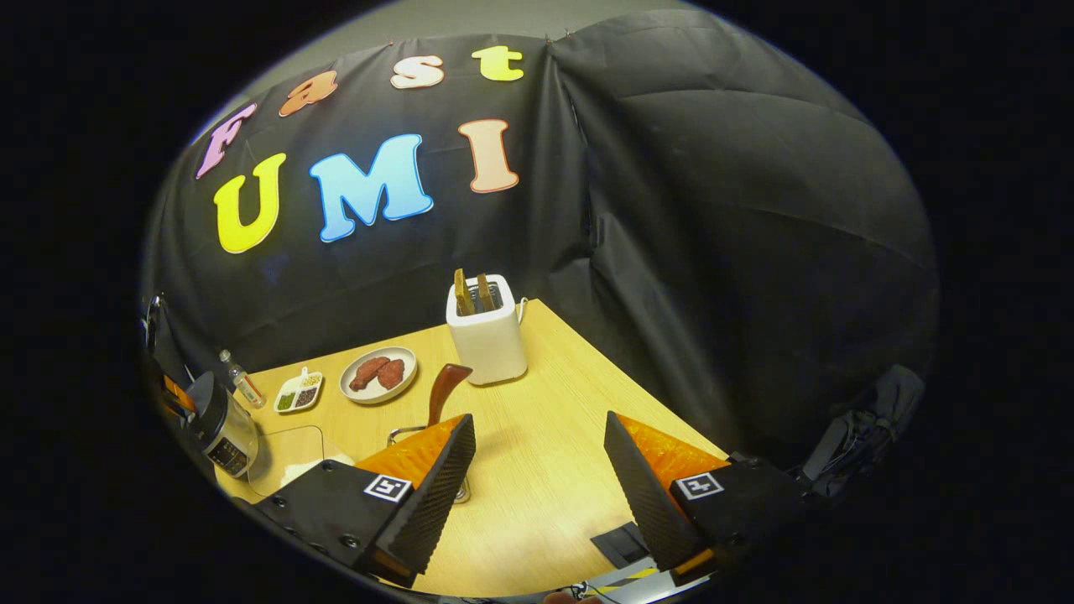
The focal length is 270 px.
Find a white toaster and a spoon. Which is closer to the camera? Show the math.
White toaster: at (485, 331), depth ≈ 42.8 cm
Spoon: at (442, 390), depth ≈ 27.6 cm
Depths: 27.6 < 42.8
Closer: spoon
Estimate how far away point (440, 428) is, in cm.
11.9
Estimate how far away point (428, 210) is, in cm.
70.3
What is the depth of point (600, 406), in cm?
39.2
